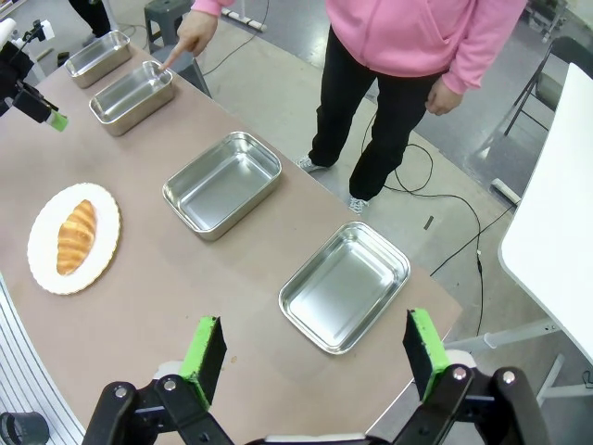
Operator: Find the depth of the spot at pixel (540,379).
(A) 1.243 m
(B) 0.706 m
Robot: (A) 1.243 m
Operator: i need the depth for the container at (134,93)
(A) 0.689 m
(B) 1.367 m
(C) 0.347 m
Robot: (A) 0.689 m
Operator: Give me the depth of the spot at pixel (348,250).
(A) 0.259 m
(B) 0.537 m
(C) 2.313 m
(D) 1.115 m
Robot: (B) 0.537 m
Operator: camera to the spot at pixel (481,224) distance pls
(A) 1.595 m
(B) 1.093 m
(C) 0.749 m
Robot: (A) 1.595 m
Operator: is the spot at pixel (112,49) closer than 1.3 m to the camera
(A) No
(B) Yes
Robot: (B) Yes
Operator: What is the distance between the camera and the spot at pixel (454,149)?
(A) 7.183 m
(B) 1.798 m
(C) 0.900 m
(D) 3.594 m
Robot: (B) 1.798 m
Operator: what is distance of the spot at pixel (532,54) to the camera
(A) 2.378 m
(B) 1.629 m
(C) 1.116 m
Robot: (A) 2.378 m
